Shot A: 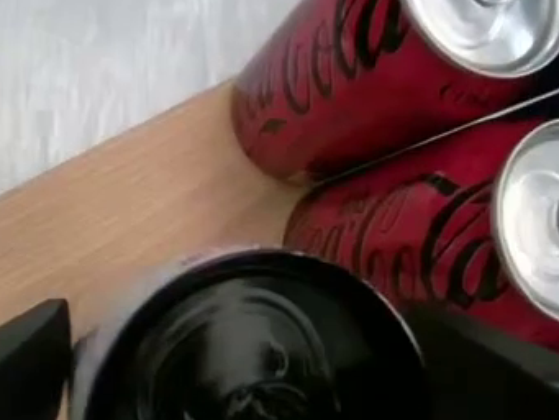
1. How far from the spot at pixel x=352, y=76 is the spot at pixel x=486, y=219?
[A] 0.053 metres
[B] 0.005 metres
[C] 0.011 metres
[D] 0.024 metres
A
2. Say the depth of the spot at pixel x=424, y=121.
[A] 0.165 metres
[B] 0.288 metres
A
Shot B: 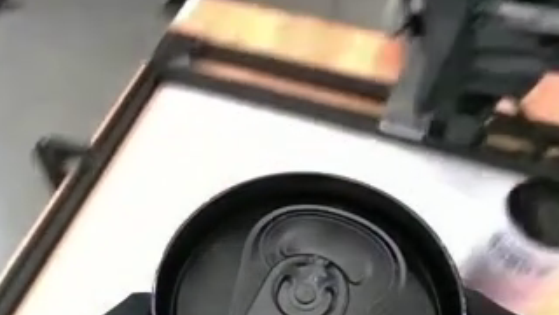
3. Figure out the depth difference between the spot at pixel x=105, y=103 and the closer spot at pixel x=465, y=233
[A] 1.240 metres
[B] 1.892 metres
A
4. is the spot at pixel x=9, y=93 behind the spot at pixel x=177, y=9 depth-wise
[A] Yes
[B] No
B
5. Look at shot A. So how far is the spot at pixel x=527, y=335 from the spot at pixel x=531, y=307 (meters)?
0.011 metres
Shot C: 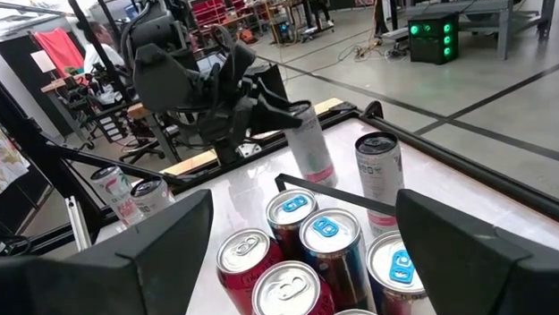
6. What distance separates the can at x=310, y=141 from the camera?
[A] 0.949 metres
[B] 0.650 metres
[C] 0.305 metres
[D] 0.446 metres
D
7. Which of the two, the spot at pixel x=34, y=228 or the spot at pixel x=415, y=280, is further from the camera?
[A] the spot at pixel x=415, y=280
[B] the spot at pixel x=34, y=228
B
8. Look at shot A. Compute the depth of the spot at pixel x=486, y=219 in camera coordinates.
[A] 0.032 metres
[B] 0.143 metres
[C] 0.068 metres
B
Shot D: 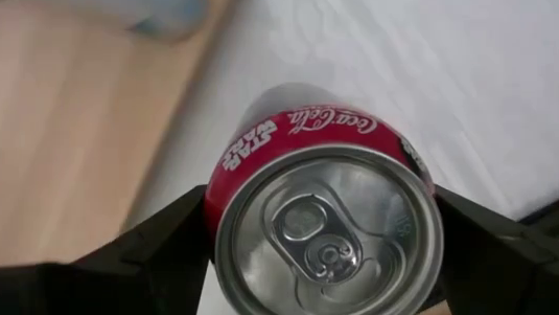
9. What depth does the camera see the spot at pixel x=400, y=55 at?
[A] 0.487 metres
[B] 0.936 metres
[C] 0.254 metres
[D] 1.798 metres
C
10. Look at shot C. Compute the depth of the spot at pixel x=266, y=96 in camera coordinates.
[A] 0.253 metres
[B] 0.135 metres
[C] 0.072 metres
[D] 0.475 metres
D
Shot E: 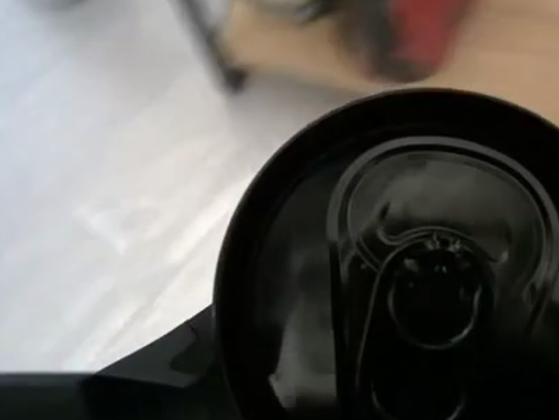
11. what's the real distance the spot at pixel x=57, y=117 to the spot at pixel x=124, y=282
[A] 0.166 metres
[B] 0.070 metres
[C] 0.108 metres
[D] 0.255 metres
C
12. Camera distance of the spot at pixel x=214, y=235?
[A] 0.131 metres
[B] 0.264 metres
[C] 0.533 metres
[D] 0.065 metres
B
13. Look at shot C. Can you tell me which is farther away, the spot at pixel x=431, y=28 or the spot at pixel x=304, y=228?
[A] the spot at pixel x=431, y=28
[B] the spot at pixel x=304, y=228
A
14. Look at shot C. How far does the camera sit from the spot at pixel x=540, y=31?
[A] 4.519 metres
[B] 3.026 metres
B
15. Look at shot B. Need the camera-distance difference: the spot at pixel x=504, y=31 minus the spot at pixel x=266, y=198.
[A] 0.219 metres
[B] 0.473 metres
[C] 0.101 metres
A
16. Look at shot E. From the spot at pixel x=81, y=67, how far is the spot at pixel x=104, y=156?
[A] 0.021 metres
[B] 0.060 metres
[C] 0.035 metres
B
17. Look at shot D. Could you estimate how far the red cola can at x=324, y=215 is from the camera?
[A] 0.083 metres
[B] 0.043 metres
A
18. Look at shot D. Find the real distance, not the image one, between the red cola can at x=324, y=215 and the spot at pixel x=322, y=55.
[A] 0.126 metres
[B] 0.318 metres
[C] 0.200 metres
C
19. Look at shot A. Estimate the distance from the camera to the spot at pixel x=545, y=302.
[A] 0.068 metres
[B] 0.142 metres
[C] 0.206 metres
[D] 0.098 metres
B
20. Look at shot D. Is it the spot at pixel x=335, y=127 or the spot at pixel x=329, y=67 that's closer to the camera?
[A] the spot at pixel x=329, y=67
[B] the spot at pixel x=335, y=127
B
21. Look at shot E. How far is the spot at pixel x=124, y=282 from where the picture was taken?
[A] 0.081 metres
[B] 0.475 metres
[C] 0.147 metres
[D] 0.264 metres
D
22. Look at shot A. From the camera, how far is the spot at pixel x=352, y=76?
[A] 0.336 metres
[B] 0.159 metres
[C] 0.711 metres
B
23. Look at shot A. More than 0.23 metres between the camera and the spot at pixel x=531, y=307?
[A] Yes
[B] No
B
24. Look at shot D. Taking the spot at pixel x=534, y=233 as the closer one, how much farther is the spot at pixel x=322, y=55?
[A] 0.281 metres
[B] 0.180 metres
B
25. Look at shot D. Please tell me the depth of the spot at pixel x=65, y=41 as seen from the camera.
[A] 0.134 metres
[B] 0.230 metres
B
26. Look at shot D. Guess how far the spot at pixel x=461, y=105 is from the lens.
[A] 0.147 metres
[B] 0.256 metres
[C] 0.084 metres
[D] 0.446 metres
B
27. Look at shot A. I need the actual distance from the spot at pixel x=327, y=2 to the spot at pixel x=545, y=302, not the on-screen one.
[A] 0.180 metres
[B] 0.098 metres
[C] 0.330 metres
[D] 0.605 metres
B
